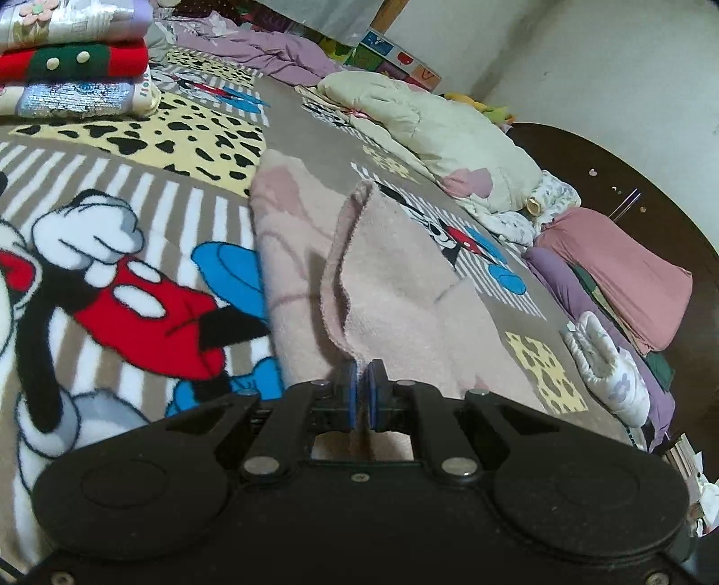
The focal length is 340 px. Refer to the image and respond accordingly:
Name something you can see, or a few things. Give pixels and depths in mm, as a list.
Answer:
- cartoon blanket (112, 279): 146 mm

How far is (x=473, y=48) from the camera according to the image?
1480 mm

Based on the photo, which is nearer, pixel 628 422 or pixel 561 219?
pixel 628 422

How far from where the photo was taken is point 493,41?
1.457 meters

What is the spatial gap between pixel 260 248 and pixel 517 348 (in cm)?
32.7

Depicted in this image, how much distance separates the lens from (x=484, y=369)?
0.253 metres

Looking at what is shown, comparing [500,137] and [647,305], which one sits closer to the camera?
[647,305]

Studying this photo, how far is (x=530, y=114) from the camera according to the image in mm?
1402

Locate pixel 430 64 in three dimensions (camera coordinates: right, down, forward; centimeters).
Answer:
(37.9, -123.5, 150.8)

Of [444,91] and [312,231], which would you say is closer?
[312,231]

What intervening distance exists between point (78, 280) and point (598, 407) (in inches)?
24.84

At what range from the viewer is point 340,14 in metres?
1.124

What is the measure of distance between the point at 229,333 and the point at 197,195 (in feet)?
0.458

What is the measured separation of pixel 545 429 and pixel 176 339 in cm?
16.1

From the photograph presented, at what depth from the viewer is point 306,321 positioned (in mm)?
190

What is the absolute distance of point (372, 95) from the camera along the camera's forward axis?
3.073 ft

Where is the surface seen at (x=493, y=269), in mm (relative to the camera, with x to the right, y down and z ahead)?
(240, -37, 576)

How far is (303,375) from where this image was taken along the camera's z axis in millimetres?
167
